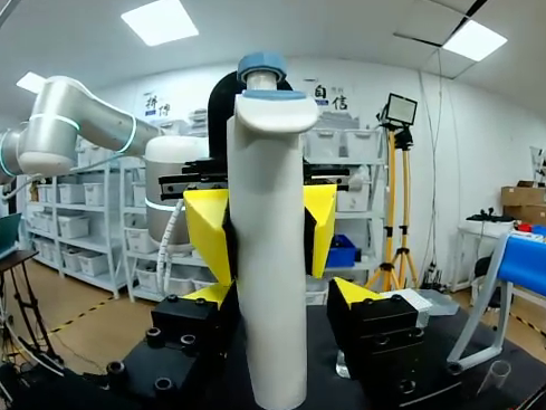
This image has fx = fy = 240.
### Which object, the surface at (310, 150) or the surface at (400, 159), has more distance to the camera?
the surface at (400, 159)

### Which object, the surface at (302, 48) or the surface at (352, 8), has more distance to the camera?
the surface at (302, 48)

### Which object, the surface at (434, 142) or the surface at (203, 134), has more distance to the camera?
the surface at (434, 142)

